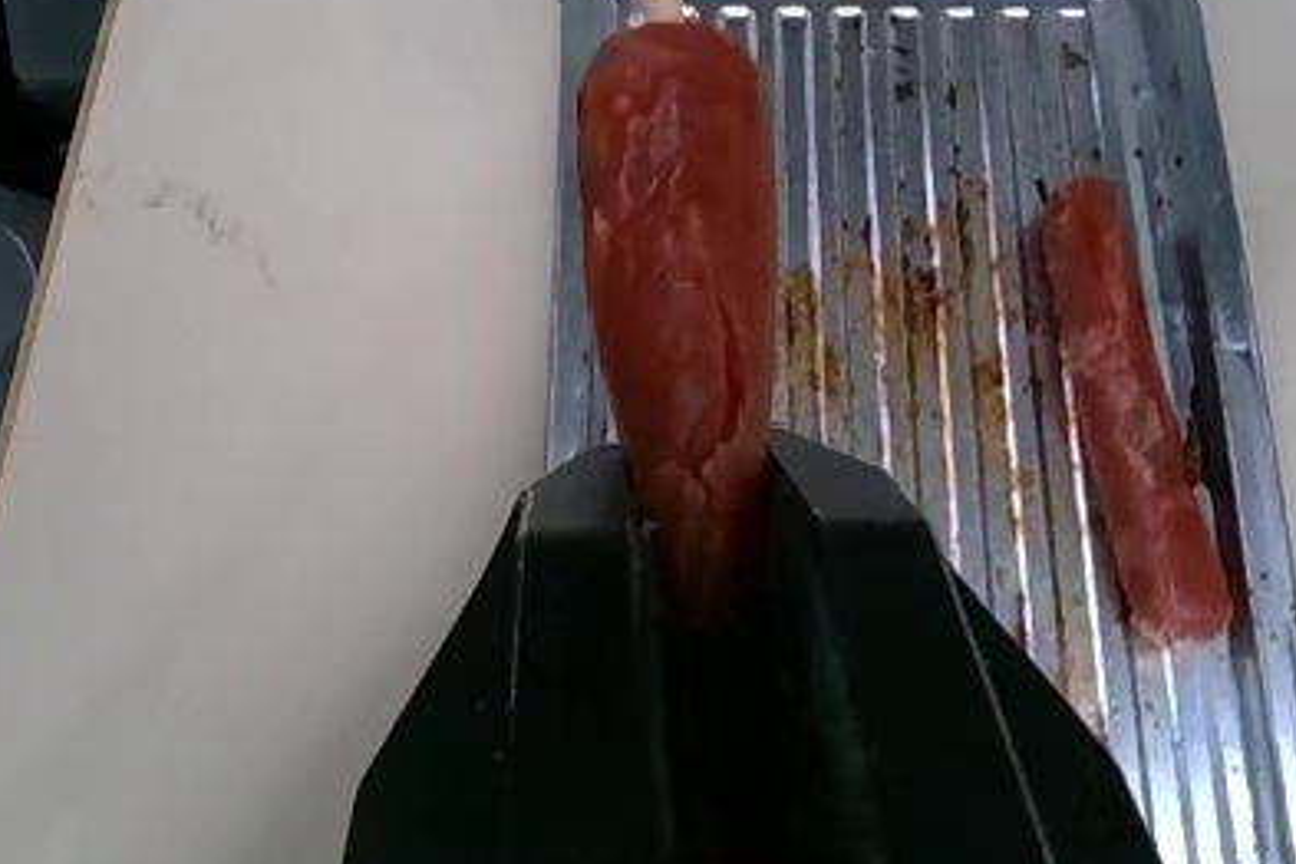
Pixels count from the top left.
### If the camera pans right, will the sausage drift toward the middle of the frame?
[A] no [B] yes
[B] yes

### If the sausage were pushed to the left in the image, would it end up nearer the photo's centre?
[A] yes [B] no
[A] yes

